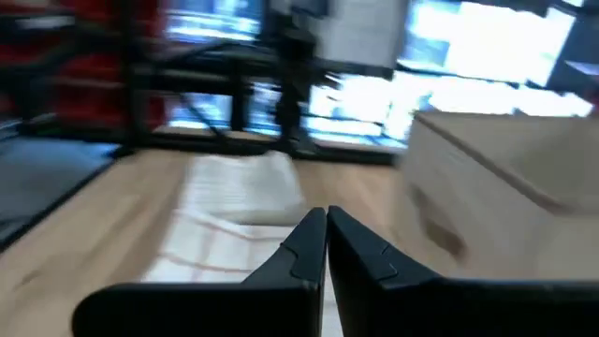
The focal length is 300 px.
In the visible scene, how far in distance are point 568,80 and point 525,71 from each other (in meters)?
0.435

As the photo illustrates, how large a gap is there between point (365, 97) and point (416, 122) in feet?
10.617

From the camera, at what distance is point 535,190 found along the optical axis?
0.215 metres

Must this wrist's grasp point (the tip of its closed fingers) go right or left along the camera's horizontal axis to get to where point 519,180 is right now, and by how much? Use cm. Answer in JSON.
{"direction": "right", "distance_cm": 15.9}

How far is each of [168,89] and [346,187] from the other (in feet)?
2.532

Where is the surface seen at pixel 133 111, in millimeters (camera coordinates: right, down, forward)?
(-381, -133, 689)

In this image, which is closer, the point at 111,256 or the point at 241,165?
the point at 111,256

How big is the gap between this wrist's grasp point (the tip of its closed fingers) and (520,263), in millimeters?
206

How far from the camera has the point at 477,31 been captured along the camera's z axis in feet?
10.926

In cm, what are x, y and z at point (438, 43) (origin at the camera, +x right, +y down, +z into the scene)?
(156.5, -141.9, 336.9)

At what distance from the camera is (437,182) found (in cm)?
35.9

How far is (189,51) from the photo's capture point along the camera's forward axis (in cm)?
103.6

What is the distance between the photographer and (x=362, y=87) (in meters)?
3.474

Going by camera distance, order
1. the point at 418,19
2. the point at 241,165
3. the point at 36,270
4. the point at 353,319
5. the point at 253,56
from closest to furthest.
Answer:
the point at 353,319 < the point at 36,270 < the point at 241,165 < the point at 253,56 < the point at 418,19

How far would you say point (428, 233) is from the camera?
38.2 centimetres

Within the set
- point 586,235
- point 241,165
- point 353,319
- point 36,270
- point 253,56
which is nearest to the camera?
point 353,319

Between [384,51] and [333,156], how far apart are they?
2.827 m

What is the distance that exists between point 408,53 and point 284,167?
10.997 feet

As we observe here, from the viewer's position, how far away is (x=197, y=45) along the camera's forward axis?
1.047 metres

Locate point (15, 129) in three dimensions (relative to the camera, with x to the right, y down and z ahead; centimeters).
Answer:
(-67.4, -9.5, 70.9)

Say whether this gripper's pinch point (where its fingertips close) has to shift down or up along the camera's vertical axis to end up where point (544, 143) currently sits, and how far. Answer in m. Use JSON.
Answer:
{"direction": "up", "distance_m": 0.061}

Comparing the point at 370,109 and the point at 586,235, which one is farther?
the point at 370,109

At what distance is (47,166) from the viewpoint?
22.61 inches

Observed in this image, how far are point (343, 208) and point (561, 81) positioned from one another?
4020mm

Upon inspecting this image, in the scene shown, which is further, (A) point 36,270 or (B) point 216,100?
(B) point 216,100

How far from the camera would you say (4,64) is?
2.232 ft

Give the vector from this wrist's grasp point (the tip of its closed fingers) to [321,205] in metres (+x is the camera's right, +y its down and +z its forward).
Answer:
(0.031, 0.048, 0.452)
